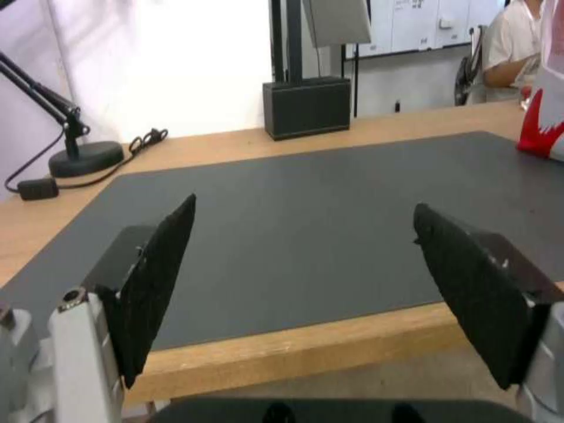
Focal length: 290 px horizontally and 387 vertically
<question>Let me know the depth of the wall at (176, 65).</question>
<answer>About 775 millimetres.</answer>
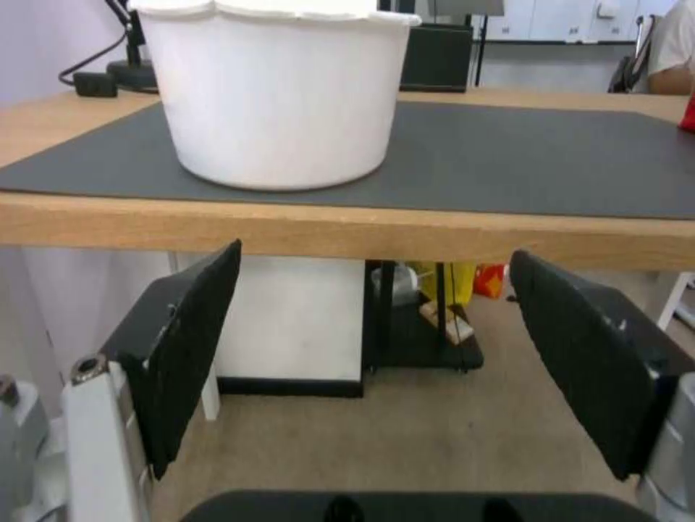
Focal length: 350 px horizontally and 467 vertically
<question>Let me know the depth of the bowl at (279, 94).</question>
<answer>About 237 millimetres.</answer>
